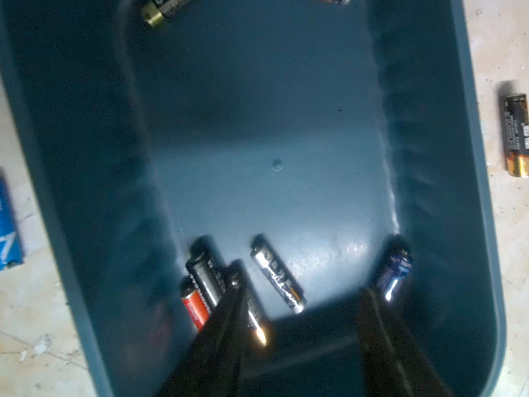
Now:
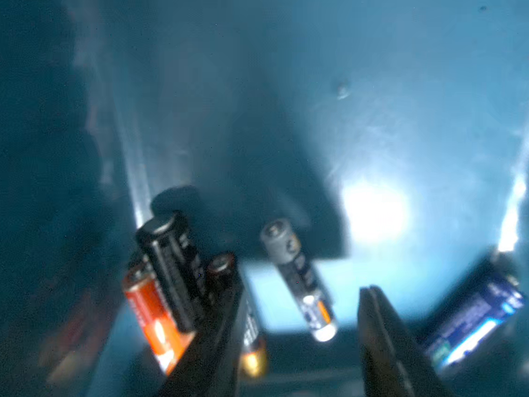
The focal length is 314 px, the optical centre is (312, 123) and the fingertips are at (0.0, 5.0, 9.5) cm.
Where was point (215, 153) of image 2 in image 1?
[216, 212]
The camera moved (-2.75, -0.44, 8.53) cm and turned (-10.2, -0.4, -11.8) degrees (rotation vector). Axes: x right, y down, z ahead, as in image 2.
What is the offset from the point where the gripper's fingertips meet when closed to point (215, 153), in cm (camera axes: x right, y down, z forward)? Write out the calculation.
Same point in image 1: (216, 212)
Lens distortion: small, but non-square pixels can throw off triangulation
Depth by eye ~ 9.1 cm
Right of the camera = (x - centre x) * depth / focal length = (215 - 312) * 9.1 / 314 = -2.8 cm
Down from the camera = (y - centre y) * depth / focal length = (153 - 123) * 9.1 / 314 = 0.9 cm
Offset = (right, down, depth) - fingertips = (-2.8, 0.9, 9.1) - (0.0, 5.0, 9.5) = (-2.8, -4.1, -0.4) cm
Between the fingers? no
